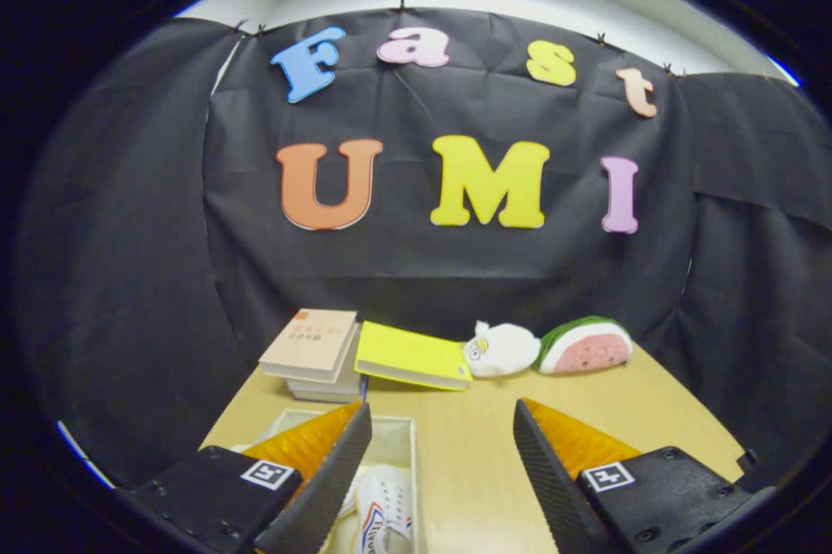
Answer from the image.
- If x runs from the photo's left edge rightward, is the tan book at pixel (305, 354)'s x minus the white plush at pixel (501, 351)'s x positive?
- No
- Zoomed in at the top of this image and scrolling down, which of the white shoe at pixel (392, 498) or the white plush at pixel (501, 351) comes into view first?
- The white plush
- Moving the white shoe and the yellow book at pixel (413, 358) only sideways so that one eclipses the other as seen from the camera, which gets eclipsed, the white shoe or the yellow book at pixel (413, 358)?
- The yellow book
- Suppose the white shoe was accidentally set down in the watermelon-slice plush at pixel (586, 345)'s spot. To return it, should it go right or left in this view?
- Left
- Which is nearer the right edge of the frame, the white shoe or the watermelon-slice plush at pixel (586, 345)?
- The watermelon-slice plush
